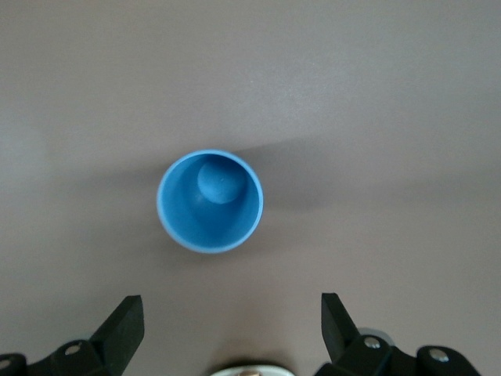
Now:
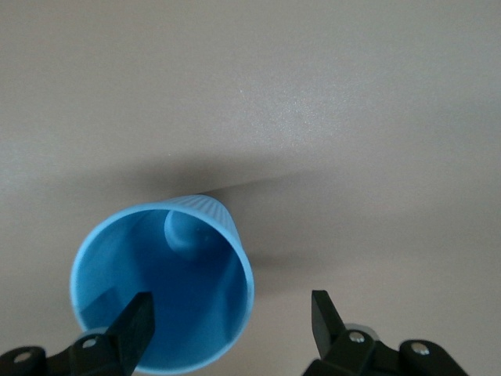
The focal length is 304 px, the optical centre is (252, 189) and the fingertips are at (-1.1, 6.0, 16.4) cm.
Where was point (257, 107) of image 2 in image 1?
[263, 93]
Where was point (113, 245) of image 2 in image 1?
[171, 188]
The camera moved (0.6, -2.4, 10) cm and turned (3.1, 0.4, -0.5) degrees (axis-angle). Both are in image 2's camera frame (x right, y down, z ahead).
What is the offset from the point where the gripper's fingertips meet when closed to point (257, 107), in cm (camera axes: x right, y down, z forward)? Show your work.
Same point in image 1: (263, 93)
Lens distortion: small
Without the rotation = (263, 93) rotated by (-3.1, -0.4, 0.5) degrees = (261, 111)
Shift in x = 261 - 257 = 4 px, too small to triangulate
Depth by eye ~ 22.9 cm
Right of the camera = (x - centre x) * depth / focal length = (257 - 252) * 22.9 / 304 = 0.4 cm
Down from the camera = (y - centre y) * depth / focal length = (107 - 189) * 22.9 / 304 = -6.2 cm
Offset = (right, down, depth) - fingertips = (0.4, -6.2, 22.9) - (-1.1, 6.0, 16.4) = (1.5, -12.2, 6.5) cm
Is that point where the fingertips would close? no
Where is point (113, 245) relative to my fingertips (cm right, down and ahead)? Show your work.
Same point in image 1: (171, 188)
Lens distortion: small
Without the rotation = (171, 188) rotated by (-3.1, -0.4, 0.5) degrees = (169, 204)
Shift in x = 169 - 113 = 56 px
Pixels from centre = 169 - 252 = -83 px
Depth = (focal length * move right - pixels from centre * move ahead) / shift = (304 * 0.6 - (-83) * 10) / 56 = (182.4 - (-830)) / 56 = 1012.4 / 56 = 18.1 cm
Right of the camera = (x - centre x) * depth / focal length = (113 - 252) * 18.1 / 304 = -8.3 cm
Down from the camera = (y - centre y) * depth / focal length = (245 - 189) * 18.1 / 304 = 3.3 cm
Offset = (right, down, depth) - fingertips = (-8.3, 3.3, 18.1) - (-1.1, 6.0, 16.4) = (-7.2, -2.7, 1.7) cm
Is that point where the fingertips would close? no
